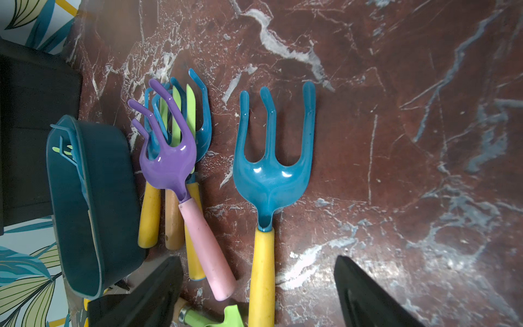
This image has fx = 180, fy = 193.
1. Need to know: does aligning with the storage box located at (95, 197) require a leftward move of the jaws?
yes
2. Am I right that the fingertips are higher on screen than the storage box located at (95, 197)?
no
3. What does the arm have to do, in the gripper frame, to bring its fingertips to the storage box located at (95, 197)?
left 21.3 cm, down 6.1 cm, forward 13.1 cm
